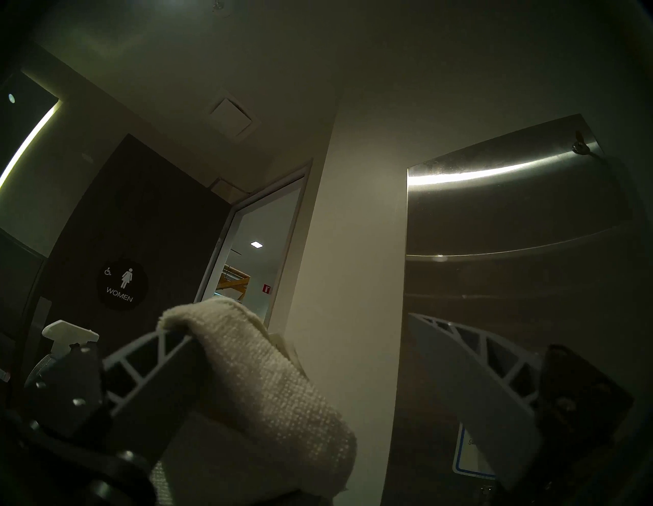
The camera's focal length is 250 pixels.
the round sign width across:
29.0 centimeters
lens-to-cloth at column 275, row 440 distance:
8.6 centimeters
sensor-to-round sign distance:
131.8 centimeters
